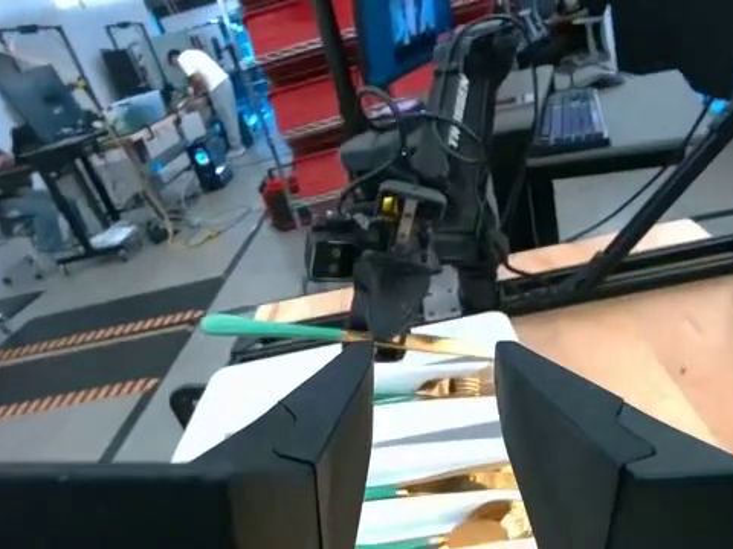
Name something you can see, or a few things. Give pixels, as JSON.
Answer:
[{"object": "gold shank", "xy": [368, 336]}]

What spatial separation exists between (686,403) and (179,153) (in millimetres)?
5166

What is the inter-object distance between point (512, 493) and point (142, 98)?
5026mm

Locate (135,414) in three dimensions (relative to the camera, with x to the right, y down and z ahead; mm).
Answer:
(-1016, 617, 2221)

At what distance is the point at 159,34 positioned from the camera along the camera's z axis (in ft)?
16.13

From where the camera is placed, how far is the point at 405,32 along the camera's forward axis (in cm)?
116.7

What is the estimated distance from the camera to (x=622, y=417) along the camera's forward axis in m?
0.07

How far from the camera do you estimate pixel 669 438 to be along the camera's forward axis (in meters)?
0.06

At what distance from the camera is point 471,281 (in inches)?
25.57

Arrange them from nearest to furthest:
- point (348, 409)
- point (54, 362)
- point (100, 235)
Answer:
point (348, 409) < point (54, 362) < point (100, 235)

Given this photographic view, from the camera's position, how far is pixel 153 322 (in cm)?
294.9

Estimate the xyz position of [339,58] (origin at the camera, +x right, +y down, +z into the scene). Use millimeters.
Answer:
(-59, -487, 1124)

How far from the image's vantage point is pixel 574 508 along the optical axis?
0.07m

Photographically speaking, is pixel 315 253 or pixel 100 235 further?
pixel 100 235

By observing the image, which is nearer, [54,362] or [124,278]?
[54,362]

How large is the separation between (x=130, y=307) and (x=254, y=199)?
1.66 metres

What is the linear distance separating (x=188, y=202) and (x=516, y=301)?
4.84 meters

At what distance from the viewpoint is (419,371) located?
57.5 centimetres
